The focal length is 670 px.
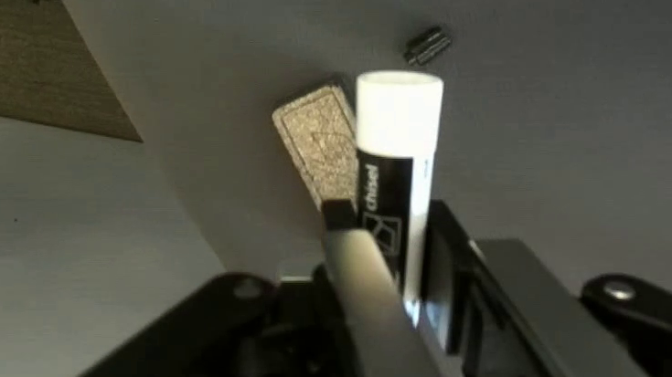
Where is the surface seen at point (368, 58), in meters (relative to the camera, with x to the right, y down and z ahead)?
(0.021, -0.085, 0.440)

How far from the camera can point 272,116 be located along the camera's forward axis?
1.411 feet

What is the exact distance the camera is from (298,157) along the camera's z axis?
44.0 cm

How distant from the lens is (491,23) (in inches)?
16.88

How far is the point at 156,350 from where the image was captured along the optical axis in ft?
0.32

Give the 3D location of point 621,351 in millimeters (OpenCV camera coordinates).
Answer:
(40, 23, 102)

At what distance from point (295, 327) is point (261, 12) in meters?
0.34

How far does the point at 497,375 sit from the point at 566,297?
1.9 centimetres

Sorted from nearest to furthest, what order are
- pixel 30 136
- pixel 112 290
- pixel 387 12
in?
pixel 387 12 → pixel 112 290 → pixel 30 136

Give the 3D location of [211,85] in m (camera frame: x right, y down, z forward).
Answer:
(-0.086, -0.071, 0.454)

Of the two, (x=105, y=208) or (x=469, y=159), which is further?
(x=105, y=208)

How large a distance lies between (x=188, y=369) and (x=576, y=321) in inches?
2.36

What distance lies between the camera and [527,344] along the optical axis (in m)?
0.11

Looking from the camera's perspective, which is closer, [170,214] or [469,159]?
[469,159]

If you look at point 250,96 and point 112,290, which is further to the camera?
point 112,290

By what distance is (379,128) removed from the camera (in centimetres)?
14.4

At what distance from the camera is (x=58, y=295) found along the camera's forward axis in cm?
71.5

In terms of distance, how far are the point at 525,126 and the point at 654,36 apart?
91 millimetres

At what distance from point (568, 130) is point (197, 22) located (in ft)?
0.83

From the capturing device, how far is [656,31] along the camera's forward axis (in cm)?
42.9

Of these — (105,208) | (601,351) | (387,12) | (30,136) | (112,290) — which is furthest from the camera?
(30,136)

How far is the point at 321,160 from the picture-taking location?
441 millimetres
